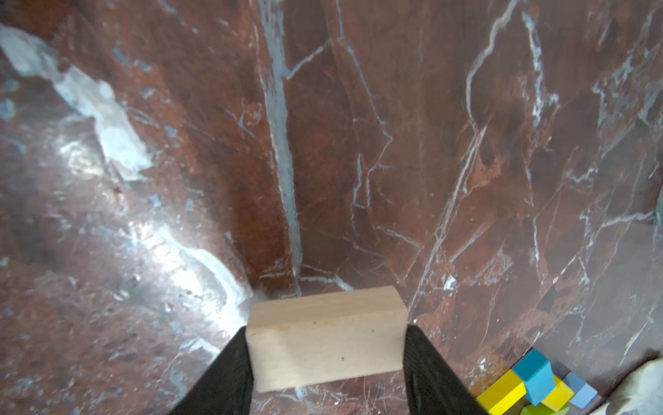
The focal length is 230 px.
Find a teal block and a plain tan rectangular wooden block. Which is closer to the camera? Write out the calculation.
Teal block: pixel (532, 369), depth ≈ 21.6 cm
Plain tan rectangular wooden block: pixel (325, 338), depth ≈ 8.4 cm
Compare the depths: 8.4 < 21.6
Closer to the camera: plain tan rectangular wooden block
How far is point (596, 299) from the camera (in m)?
0.237
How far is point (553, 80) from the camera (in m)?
0.125
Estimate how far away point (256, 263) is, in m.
0.105
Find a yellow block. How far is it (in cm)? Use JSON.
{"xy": [505, 392], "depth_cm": 21.6}
